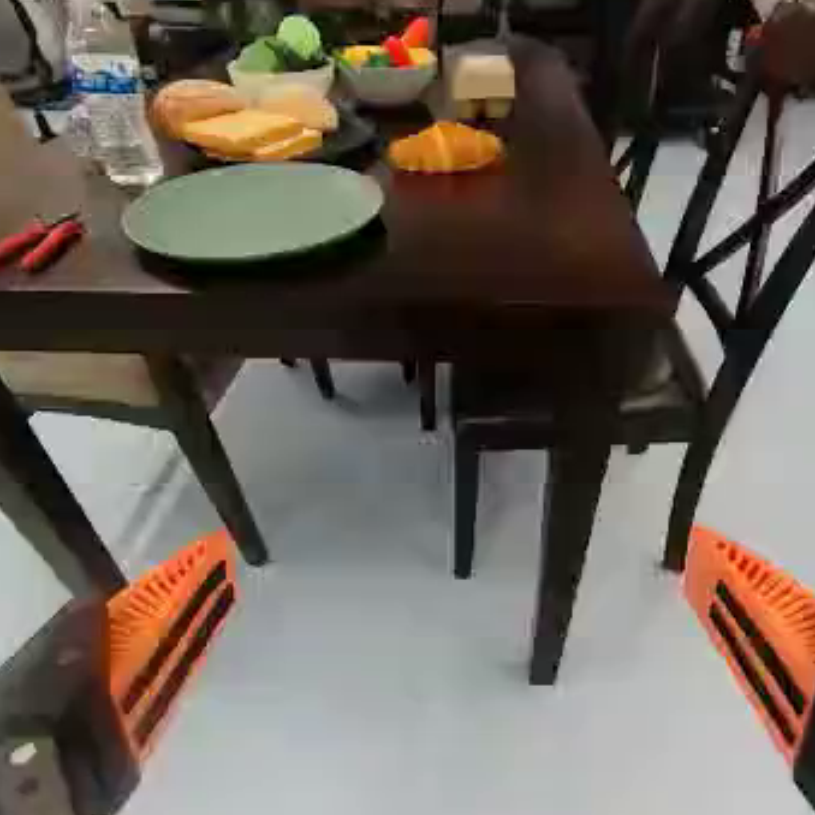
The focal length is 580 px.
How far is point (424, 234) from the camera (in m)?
0.56
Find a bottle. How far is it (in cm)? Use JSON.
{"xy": [109, 97], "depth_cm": 59.2}
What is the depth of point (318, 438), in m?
1.34
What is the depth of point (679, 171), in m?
2.83
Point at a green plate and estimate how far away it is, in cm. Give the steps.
Position in the image: (253, 212)
Edges: (126, 212), (378, 212)
Size in the image = 378 − 126 = 252 px
Physical size ≈ 23.8 cm
Depth = focal length × physical size ÷ size in the image = 580 × 23.8 ÷ 252 = 54.8 cm
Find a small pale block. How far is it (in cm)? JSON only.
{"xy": [484, 82], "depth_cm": 83.5}
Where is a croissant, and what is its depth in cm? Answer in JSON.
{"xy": [445, 147], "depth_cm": 67.2}
